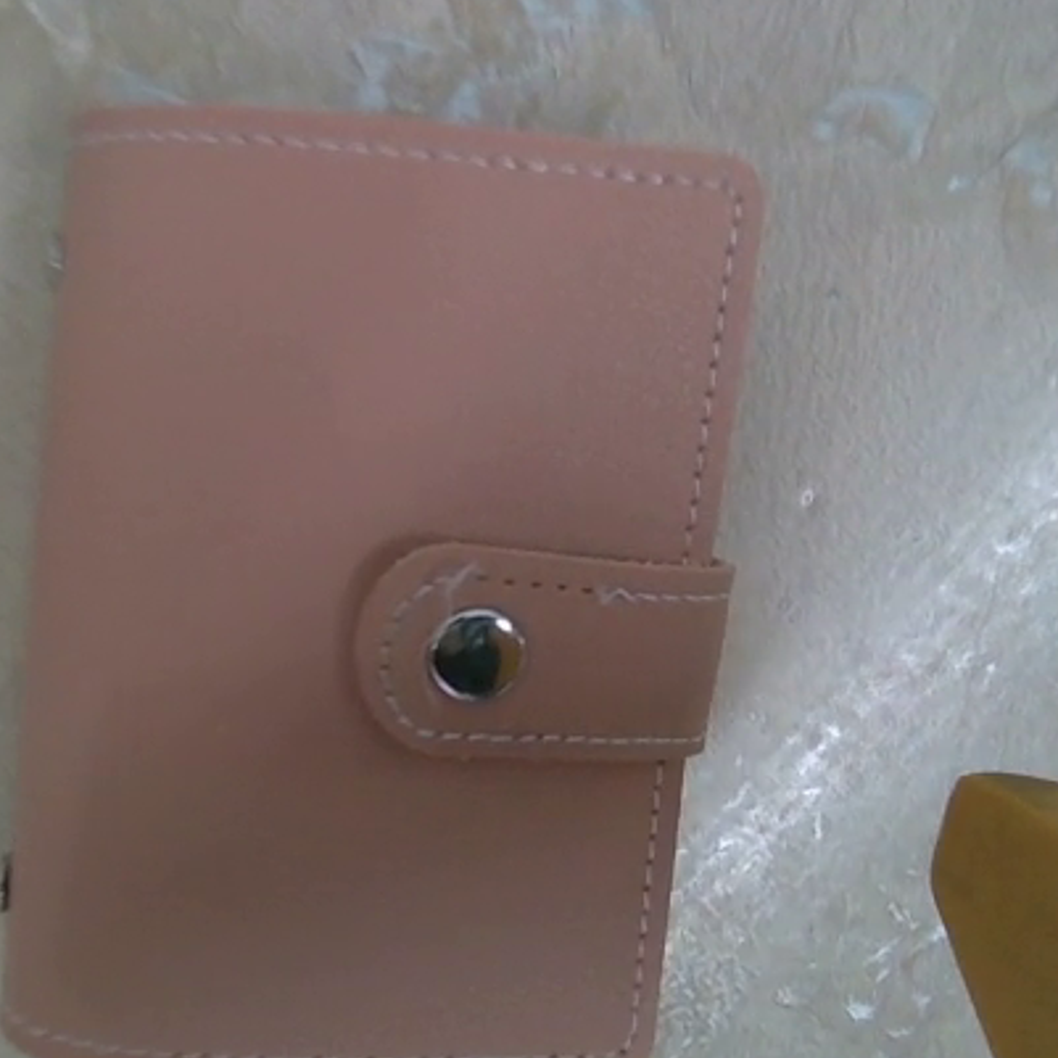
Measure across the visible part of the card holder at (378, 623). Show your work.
Physical span ≈ 7.5 cm
Opposite edges: (36, 578), (722, 637)
Apparent span = √((722 - 36)² + (637 - 578)²) = 689 px
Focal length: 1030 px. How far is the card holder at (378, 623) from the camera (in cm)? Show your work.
Depth = focal length × physical span / apparent span = 1030 × 7.5 / 689 = 11.2 cm
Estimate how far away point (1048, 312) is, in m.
0.130
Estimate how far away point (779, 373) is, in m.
0.131
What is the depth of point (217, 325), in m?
0.106
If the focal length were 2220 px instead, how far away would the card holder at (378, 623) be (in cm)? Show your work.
Depth = focal length × physical span / apparent span = 2220 × 7.5 / 689 = 24.2 cm
